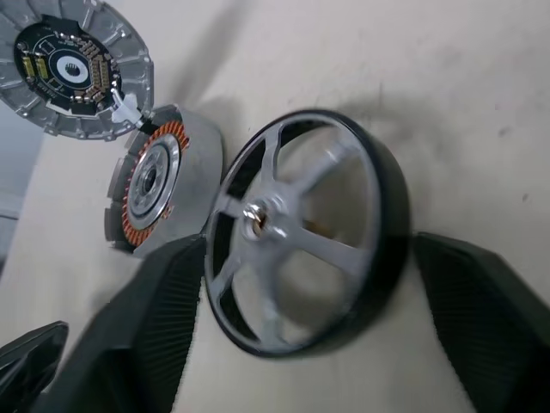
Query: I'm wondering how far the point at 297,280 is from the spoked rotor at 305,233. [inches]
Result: Roughly 1.5 in.
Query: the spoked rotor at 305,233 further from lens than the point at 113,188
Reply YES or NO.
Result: NO
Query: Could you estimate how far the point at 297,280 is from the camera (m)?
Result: Around 0.136 m.
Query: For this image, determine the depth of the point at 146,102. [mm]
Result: That's 210 mm.
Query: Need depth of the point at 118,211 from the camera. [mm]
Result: I'd estimate 224 mm.
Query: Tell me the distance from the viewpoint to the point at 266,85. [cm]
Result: About 18.4 cm.
